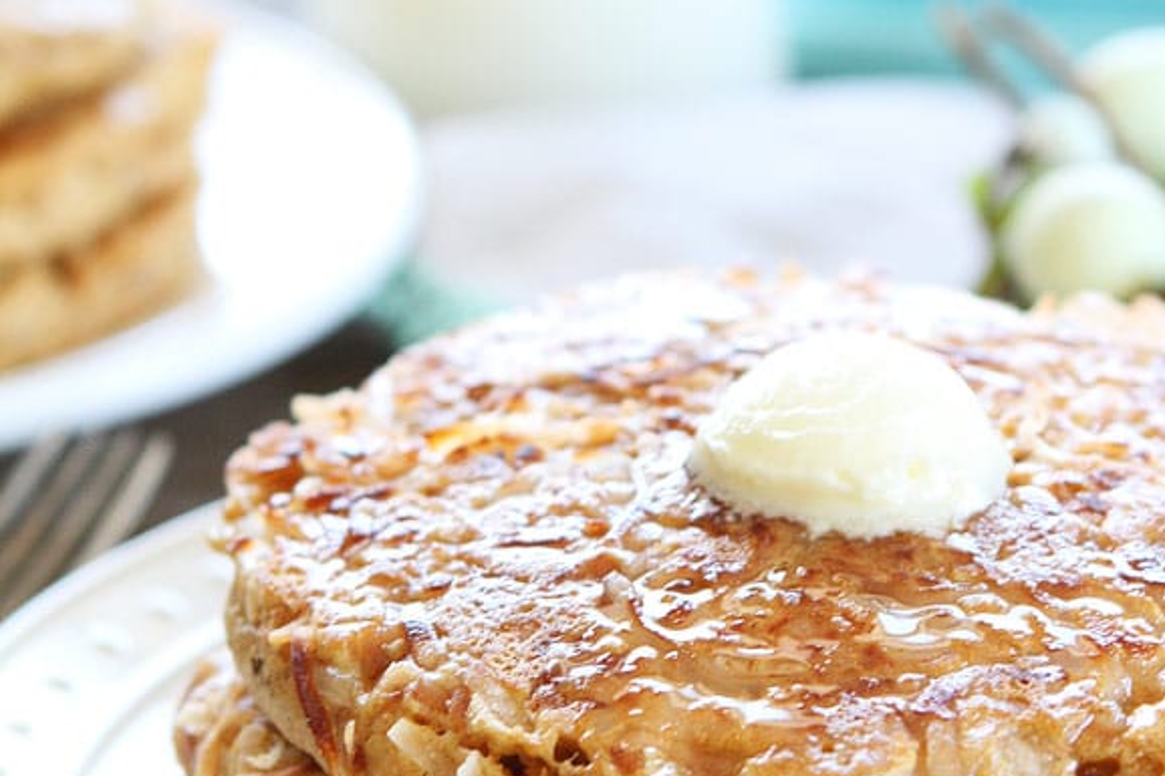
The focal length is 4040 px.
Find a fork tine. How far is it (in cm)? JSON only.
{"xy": [127, 498], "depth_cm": 55.6}
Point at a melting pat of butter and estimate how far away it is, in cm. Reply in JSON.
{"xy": [853, 438], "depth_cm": 41.7}
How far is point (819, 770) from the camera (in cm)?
39.1
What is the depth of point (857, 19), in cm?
75.0
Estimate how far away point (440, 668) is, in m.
0.41
